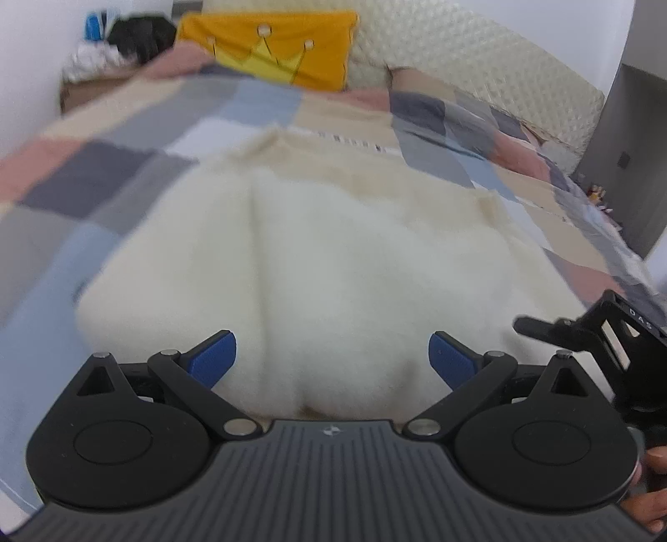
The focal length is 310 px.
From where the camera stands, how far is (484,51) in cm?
90.2

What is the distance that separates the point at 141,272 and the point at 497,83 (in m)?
1.318

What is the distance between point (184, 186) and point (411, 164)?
0.454m

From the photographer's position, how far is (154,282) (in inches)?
7.21

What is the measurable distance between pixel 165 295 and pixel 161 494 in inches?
6.37

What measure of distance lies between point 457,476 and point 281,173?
13.61 inches

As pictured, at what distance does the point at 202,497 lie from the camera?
0.039m

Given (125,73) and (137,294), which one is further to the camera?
(125,73)

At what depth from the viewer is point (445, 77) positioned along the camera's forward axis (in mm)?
983

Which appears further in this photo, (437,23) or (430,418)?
(437,23)

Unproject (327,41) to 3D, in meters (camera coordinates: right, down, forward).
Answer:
(-0.020, -0.722, 0.842)

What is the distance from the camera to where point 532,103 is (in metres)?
0.987

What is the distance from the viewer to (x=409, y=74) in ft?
3.106

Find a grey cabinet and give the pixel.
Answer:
[625, 146]

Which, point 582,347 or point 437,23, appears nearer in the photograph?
point 582,347

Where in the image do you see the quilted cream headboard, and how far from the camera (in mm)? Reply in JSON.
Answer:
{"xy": [480, 67], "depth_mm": 944}

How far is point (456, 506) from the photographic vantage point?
0.037 meters

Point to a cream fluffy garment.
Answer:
(334, 259)

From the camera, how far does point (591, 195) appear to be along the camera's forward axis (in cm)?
116.2

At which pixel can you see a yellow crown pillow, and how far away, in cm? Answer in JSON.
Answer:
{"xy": [284, 46], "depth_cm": 83.2}

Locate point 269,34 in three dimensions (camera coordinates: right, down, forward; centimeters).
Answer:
(-20.9, -75.1, 81.8)

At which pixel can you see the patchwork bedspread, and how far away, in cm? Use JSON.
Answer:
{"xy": [104, 188], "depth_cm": 31.0}
